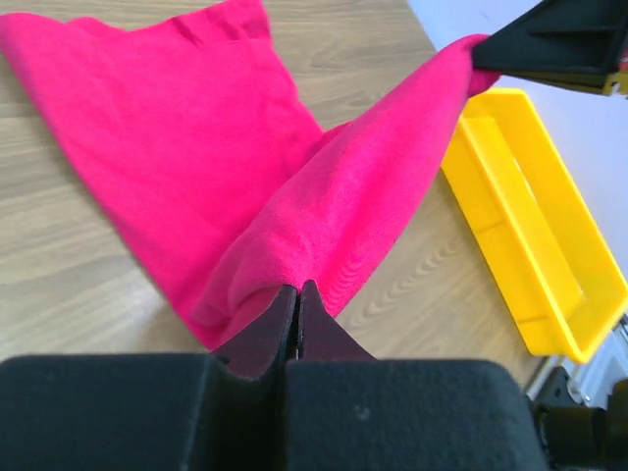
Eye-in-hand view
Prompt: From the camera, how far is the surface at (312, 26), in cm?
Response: Roughly 47.8 centimetres.

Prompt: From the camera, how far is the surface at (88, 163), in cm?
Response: Roughly 27.2 centimetres.

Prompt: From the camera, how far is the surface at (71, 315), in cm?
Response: Roughly 23.8 centimetres.

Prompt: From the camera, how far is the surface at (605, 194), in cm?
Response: Roughly 60.6 centimetres.

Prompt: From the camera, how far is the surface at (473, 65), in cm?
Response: Roughly 25.2 centimetres.

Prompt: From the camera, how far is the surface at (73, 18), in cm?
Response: Roughly 30.7 centimetres.

